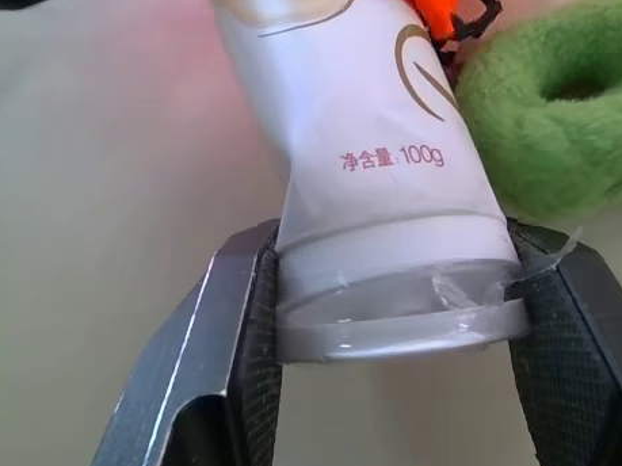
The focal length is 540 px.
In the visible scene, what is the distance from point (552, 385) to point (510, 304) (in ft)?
0.038

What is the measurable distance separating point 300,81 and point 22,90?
0.153 meters

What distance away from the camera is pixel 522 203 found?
112 millimetres

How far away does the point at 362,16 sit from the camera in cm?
9.0

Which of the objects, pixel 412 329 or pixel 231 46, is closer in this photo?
pixel 412 329

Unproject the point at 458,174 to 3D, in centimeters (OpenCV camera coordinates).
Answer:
(2.3, -0.9, 8.1)

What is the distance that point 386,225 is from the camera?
0.248ft

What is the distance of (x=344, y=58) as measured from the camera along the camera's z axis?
0.087m

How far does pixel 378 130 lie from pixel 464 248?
0.022 meters

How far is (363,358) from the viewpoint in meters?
0.069

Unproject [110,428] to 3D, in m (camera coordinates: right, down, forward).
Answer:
(-0.021, 0.021, 0.059)

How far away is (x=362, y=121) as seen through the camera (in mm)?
82

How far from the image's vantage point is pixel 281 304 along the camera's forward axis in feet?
0.258

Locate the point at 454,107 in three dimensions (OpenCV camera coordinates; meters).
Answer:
(0.025, -0.022, 0.092)

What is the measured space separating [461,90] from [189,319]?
84mm

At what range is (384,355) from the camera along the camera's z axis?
6.9cm

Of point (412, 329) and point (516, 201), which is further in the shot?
point (516, 201)

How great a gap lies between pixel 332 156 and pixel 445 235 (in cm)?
2.1

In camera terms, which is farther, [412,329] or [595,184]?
[595,184]

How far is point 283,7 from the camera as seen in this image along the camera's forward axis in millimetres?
92

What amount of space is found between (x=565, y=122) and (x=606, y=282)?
47 millimetres
